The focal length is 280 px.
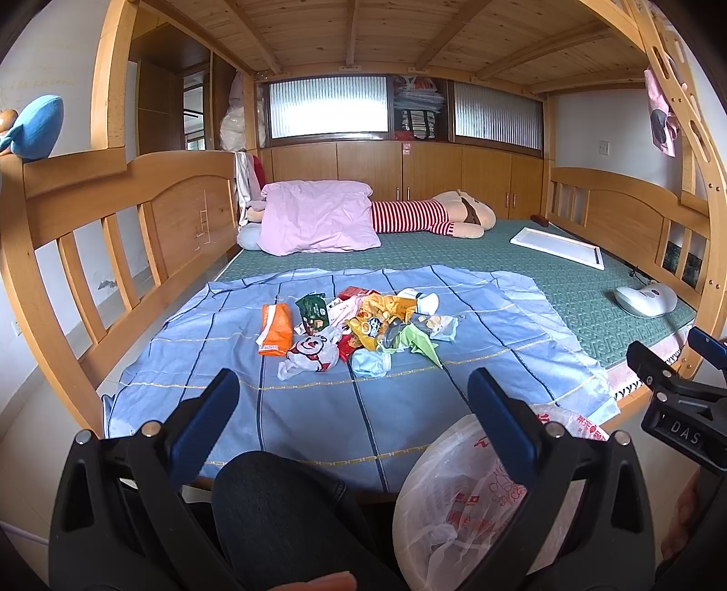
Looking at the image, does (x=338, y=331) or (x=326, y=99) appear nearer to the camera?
(x=338, y=331)

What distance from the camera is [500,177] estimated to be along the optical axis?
1.54 meters

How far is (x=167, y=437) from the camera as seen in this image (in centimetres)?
6.2

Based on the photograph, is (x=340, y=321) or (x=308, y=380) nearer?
(x=308, y=380)

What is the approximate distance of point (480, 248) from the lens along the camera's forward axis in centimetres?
109.2

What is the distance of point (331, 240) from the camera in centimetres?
106.9

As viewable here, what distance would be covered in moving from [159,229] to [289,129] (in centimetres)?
117.0

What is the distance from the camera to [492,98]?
1328 millimetres

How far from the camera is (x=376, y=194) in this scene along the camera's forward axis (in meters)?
1.58

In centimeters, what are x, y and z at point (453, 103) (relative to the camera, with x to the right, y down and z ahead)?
(63.1, -117.3, 136.6)

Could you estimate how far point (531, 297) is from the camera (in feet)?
2.25

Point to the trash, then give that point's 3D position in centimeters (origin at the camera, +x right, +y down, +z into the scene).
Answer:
[364,325], at (2.2, 6.3, 52.1)

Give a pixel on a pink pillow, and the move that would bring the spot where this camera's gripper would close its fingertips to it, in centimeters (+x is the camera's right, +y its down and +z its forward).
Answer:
[318, 216], offset (-13.8, -34.7, 99.5)

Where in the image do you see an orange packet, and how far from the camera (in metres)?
[276,328], 0.565 metres

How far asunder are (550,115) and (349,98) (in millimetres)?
1378

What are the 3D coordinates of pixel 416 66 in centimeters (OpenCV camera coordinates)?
(36.0, -126.4, 115.9)

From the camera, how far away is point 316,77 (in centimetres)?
128.1

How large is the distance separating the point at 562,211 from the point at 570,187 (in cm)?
19.3

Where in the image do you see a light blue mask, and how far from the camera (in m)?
(370, 363), 0.460 m

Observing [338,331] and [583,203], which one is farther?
[583,203]

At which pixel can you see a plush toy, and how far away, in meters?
(435, 216), 1.282 meters

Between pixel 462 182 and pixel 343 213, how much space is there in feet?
2.96

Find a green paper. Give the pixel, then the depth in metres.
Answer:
(420, 343), 0.496 metres
